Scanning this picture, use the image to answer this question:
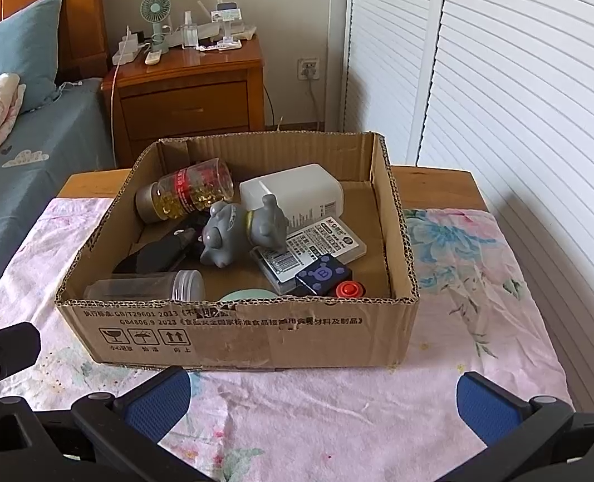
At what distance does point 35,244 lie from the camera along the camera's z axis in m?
0.42

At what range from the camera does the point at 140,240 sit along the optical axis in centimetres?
39.7

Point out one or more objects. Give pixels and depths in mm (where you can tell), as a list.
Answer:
- red cap [351, 289]
- dark blue gadget [323, 274]: 313 mm
- capsule bottle [186, 189]: 376 mm
- white plastic bottle [295, 193]: 376 mm
- clear jar [150, 285]
- cardboard box [250, 335]: 268 mm

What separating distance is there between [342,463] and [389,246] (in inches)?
7.08

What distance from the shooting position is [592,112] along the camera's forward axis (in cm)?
36.1

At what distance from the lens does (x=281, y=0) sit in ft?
4.33

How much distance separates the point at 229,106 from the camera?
45.97 inches

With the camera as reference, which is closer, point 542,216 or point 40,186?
point 542,216

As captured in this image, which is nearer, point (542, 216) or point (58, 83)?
point (542, 216)

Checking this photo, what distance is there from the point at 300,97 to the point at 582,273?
1362 mm

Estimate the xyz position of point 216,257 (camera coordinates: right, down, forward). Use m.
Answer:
(-0.066, 0.013, 0.338)

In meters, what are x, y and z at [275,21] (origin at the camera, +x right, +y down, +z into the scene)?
(-0.090, -0.807, 1.370)

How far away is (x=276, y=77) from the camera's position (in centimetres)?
151.7

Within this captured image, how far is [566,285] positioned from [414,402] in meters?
0.31

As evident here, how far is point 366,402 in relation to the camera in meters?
0.28

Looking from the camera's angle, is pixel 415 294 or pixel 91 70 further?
pixel 91 70

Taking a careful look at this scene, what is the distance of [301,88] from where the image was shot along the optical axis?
5.127 feet

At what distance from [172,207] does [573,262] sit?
0.46 meters
